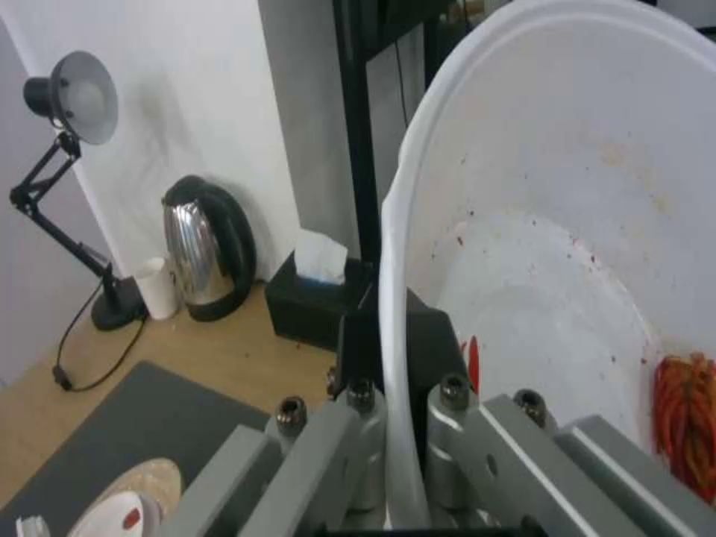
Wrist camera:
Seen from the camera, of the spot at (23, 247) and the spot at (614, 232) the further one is the spot at (23, 247).
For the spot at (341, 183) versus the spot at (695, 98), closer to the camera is the spot at (695, 98).
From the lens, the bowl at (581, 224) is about 202 mm away.
